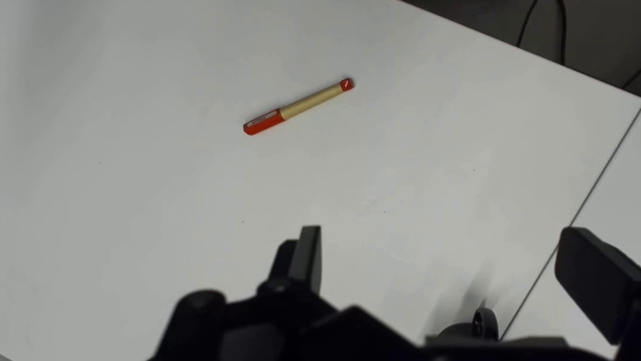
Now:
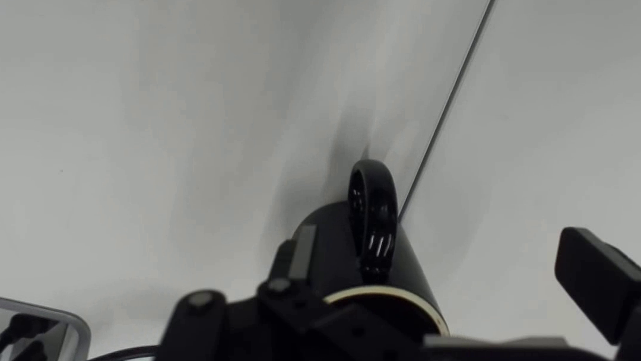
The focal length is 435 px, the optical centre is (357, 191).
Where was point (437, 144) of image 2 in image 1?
[532, 294]
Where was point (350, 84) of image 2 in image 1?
[485, 256]
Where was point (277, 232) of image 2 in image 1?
[432, 326]
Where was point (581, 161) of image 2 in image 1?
hidden
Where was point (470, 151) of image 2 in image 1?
[553, 300]
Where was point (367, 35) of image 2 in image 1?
[497, 234]
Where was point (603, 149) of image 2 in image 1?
out of view
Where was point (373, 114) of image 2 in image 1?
[496, 273]
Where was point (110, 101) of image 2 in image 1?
[363, 249]
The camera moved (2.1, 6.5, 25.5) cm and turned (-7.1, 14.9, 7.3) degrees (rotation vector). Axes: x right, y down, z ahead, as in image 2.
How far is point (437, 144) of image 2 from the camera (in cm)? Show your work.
Match in image 1: (532, 294)
Lens distortion: small
With the camera's turn undone = (532, 294) rotated by (7.1, -14.9, -7.3) degrees = (416, 219)
Disparity in y = 219 - 144 = 75 px
Pixels from centre = 219 - 191 = 28 px
Depth = (focal length * move down - pixels from centre * move ahead) / disparity = (435 * 6.5 - 28 * 25.5) / 75 = (2827.5 - 714) / 75 = 2113.5 / 75 = 28.2 cm
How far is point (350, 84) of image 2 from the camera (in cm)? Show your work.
Match in image 1: (485, 256)
Lens distortion: small
With the camera's turn undone = (485, 256) rotated by (7.1, -14.9, -7.3) degrees = (371, 191)
Disparity in y = 191 - 84 = 107 px
Pixels from centre = 191 - 191 = 0 px
Depth = (focal length * move down - pixels from centre * move ahead) / disparity = (435 * 6.5 - 0 * 25.5) / 107 = (2827.5 - 0) / 107 = 2827.5 / 107 = 26.4 cm
